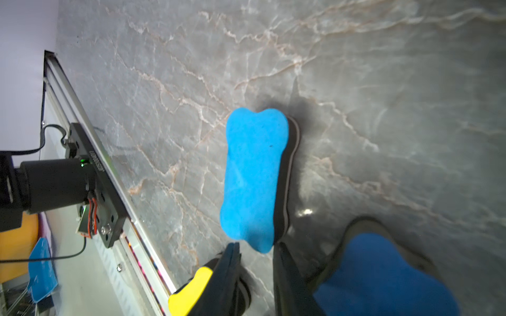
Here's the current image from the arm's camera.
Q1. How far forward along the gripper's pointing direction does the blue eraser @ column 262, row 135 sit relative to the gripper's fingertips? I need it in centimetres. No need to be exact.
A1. About 2 centimetres.

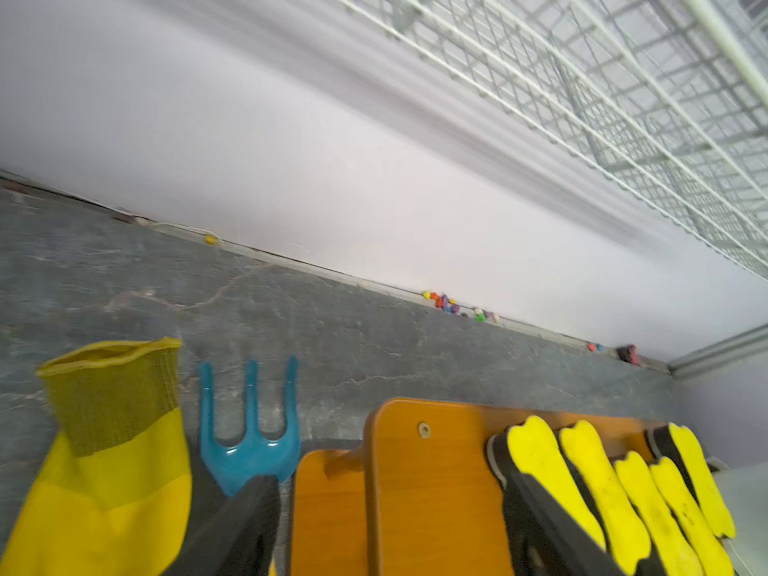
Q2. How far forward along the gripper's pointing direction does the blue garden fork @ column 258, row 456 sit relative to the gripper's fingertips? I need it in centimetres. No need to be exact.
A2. About 12 centimetres.

